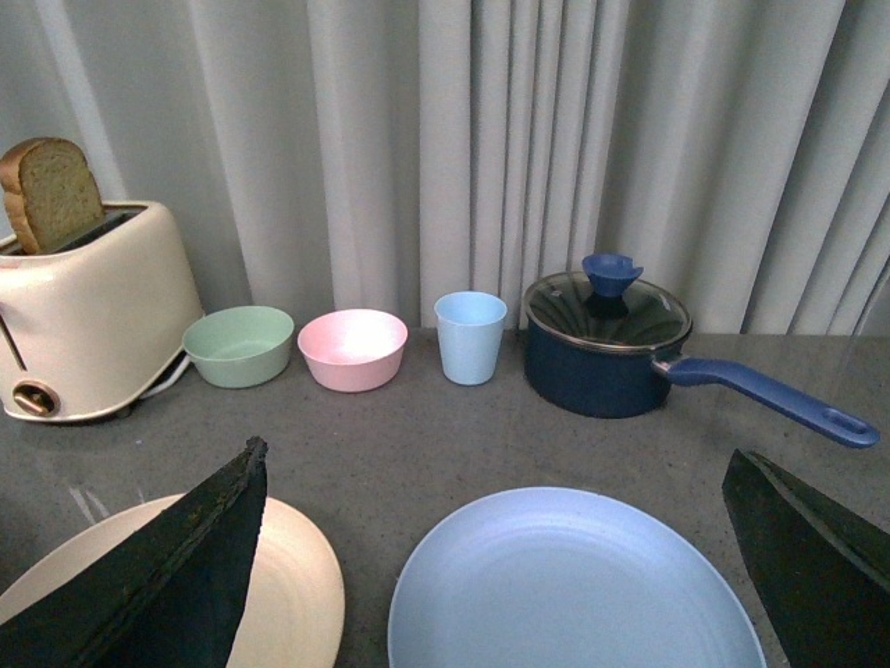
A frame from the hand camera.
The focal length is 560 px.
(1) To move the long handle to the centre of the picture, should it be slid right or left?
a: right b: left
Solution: b: left
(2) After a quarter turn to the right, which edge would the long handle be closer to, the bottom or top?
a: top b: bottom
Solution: b: bottom
